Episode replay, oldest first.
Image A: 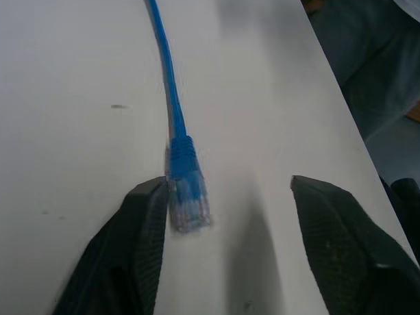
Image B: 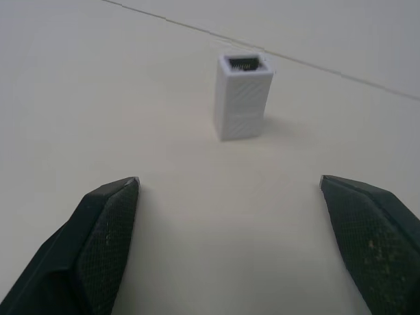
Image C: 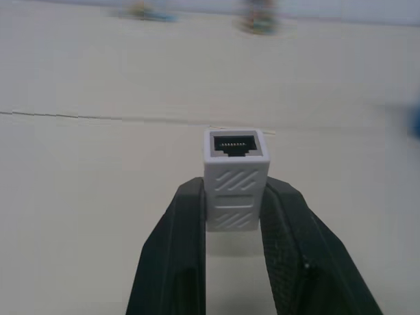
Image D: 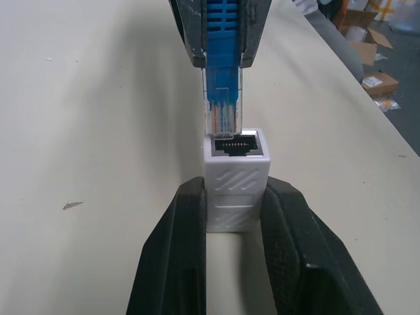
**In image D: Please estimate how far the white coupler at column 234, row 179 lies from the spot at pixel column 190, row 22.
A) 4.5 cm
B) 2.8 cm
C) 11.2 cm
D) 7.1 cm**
A)

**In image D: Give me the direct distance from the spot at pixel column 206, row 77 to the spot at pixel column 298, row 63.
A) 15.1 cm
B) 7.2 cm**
A)

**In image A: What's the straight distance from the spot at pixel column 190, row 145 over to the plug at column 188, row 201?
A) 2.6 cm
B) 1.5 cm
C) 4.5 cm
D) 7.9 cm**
A)

